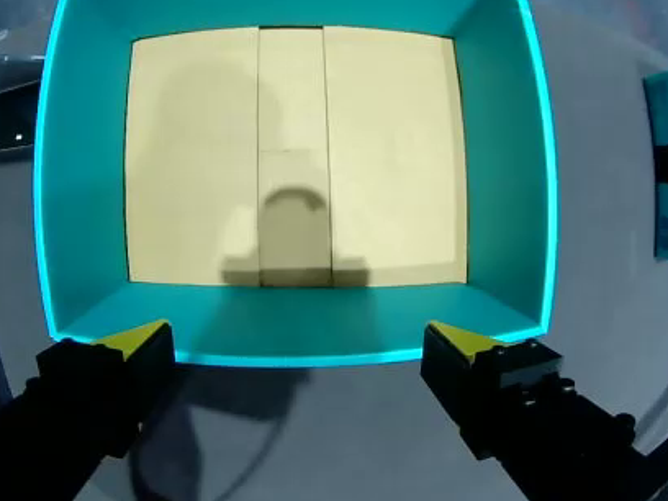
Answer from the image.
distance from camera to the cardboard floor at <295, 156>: 32.0cm
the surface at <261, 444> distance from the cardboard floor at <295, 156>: 33.6cm
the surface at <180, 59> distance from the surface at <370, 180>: 23.3cm
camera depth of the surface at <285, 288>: 33.0cm
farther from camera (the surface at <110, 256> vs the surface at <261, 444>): the surface at <261, 444>
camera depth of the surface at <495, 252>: 29.5cm
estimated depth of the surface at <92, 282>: 25.0cm
